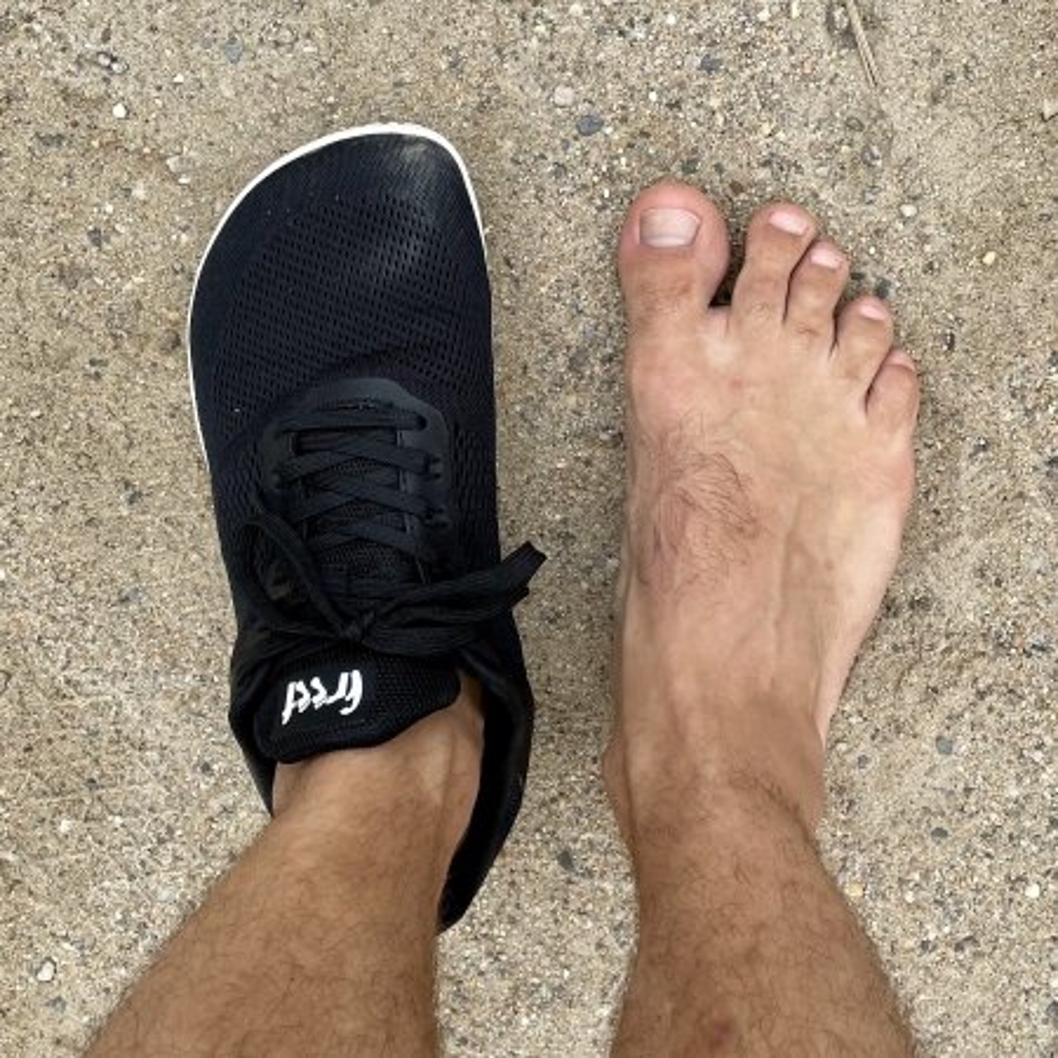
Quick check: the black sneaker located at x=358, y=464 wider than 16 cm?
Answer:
No.
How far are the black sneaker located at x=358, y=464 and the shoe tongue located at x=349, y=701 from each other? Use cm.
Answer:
9.8 cm.
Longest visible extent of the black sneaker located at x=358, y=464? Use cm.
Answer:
27.5 cm.
